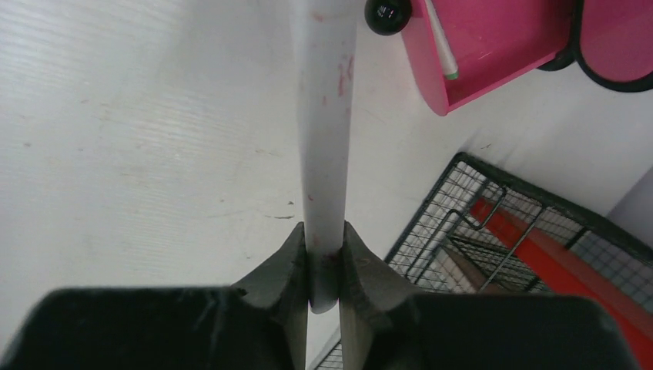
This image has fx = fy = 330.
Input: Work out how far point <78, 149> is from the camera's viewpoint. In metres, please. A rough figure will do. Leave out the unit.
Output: 0.23
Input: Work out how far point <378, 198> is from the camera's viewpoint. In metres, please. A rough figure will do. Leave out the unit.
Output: 0.33
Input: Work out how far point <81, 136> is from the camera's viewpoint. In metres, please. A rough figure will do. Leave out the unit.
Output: 0.23
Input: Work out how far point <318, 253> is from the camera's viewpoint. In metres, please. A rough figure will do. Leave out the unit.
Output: 0.10
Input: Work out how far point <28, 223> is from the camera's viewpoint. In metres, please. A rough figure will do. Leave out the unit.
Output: 0.25
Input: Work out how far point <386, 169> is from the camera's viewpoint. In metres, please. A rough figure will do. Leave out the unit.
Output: 0.32
